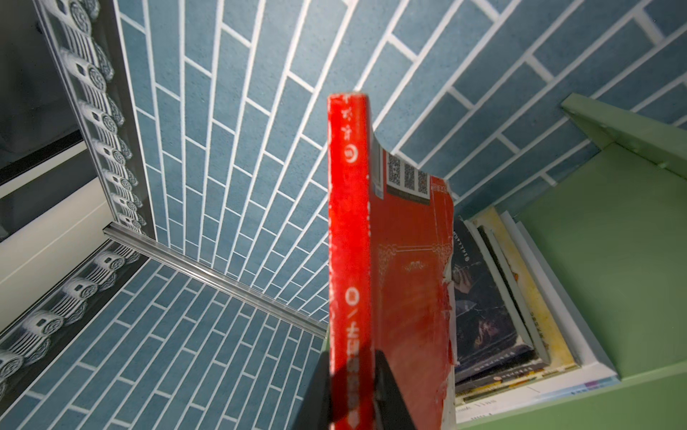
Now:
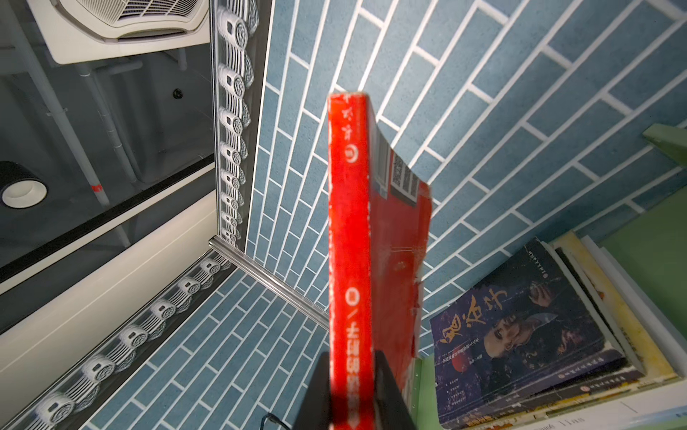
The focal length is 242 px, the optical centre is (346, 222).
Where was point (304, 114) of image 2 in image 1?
[188, 65]
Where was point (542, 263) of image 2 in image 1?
[465, 245]
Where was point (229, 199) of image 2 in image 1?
[116, 178]
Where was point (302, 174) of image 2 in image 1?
[204, 146]
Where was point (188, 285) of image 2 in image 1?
[80, 287]
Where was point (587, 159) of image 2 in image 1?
[509, 131]
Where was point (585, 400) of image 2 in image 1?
[497, 387]
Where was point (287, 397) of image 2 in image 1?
[226, 389]
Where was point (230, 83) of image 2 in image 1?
[62, 8]
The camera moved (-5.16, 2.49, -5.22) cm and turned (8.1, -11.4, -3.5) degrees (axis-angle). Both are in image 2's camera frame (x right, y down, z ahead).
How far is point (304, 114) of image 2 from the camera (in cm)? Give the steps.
Same point in image 1: (188, 65)
Lens distortion: small, but non-square pixels can throw off triangulation
Depth ≈ 42.0 cm
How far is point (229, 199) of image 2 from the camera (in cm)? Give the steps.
Same point in image 1: (116, 178)
Lens distortion: small
With the camera's turn undone = (116, 178) rotated by (-8.1, 11.4, 3.5) degrees = (198, 206)
Disparity in x = 198 - 229 = -31 px
Pixels from centre = 198 - 346 = -148 px
Depth = (focal length · move right - pixels from centre · move ahead) / disparity = (242 · (-5.16) - (-148) · (-5.22)) / (-31) = (-1248.72 - 772.56) / (-31) = -2021.28 / (-31) = 65.2 cm
